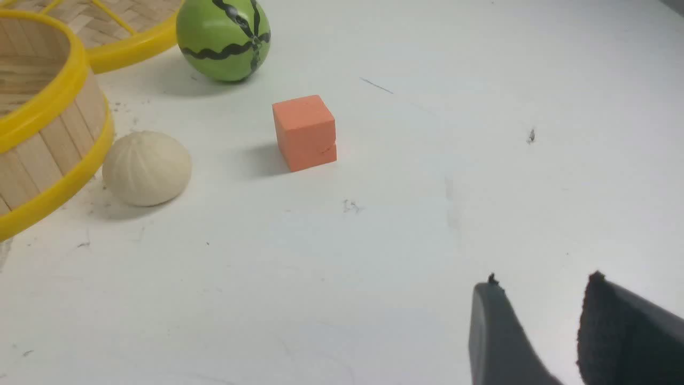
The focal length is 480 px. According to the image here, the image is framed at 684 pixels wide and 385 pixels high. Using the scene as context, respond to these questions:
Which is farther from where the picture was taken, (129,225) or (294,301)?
(129,225)

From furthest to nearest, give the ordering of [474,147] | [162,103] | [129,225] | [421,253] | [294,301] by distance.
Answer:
[162,103], [474,147], [129,225], [421,253], [294,301]

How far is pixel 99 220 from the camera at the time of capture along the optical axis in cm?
30.5

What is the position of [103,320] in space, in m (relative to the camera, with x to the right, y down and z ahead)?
(-0.128, 0.061, 0.250)

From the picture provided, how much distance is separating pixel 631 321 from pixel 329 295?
18.1 centimetres

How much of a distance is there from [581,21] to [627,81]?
4.97 inches

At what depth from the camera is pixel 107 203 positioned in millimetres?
315

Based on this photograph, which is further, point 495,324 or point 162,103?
point 162,103

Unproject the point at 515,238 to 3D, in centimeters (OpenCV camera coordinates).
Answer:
(9.6, 2.2, 28.5)

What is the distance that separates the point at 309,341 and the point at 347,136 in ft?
0.575

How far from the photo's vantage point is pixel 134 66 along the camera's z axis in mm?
453

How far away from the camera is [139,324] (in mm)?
248

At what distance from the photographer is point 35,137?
285 mm

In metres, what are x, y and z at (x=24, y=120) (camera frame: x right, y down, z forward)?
(-0.187, -0.046, 0.277)

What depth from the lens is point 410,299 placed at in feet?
0.836

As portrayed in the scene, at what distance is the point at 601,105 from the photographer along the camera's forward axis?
1.277ft

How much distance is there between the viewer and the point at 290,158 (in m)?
0.329

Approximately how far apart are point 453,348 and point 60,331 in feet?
0.644

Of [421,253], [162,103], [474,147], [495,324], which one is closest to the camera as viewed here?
[495,324]

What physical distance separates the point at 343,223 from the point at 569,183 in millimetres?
153

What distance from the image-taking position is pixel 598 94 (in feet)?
1.314
